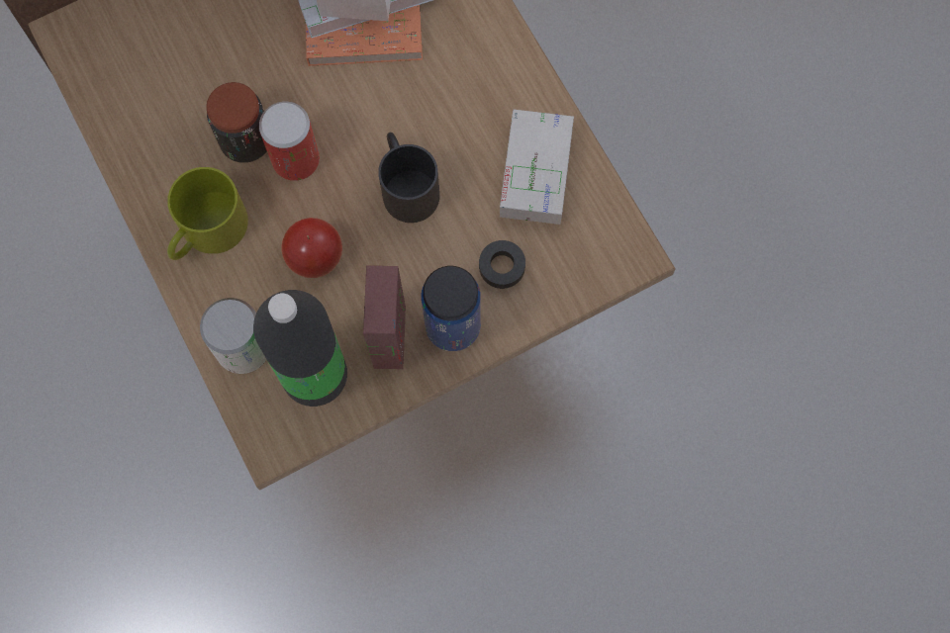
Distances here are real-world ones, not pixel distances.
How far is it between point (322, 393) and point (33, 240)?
1.02 metres

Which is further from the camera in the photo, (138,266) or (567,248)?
(138,266)

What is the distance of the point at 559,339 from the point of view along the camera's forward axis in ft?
8.20

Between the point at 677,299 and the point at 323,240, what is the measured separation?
0.90 m

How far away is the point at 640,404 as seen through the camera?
2.47 meters

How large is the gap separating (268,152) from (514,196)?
1.091 feet

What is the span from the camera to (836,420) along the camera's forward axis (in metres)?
2.46

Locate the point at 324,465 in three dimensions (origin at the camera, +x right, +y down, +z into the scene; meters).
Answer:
(-0.264, 0.260, 2.438)

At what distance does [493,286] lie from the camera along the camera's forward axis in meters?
1.88

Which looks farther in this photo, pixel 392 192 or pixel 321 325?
pixel 392 192

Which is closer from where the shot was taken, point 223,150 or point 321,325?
point 321,325

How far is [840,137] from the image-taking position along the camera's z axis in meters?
2.61

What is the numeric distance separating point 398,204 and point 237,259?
23.7 cm

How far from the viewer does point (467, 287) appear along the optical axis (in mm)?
1718

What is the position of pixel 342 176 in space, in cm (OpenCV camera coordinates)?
(-18.2, -19.3, 192.5)

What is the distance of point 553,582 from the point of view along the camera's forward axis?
2379mm

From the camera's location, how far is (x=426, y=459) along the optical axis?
2.44 metres

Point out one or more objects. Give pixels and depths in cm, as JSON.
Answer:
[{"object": "mug", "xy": [409, 181], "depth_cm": 191.8}]
